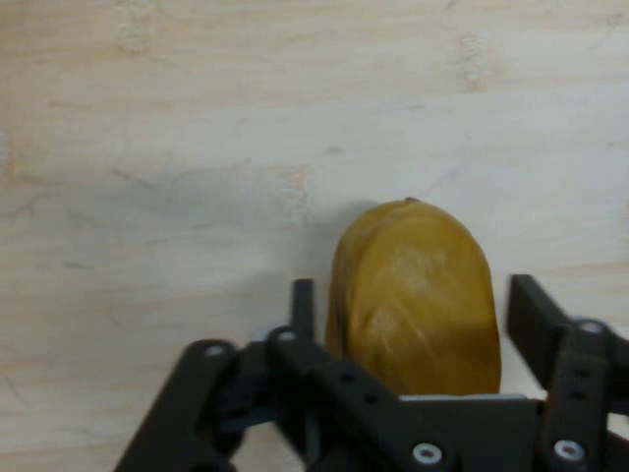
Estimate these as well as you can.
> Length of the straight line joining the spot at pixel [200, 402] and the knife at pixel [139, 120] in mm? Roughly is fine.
not in view
> Distance of the spot at pixel [572, 17] from the lens in mm? Roughly is fine.
252 mm
> What depth does the camera see the spot at pixel [5, 368] at in mm? Roughly is fine.
222 mm
> does the potato exceed 390 mm in distance from the camera
nope
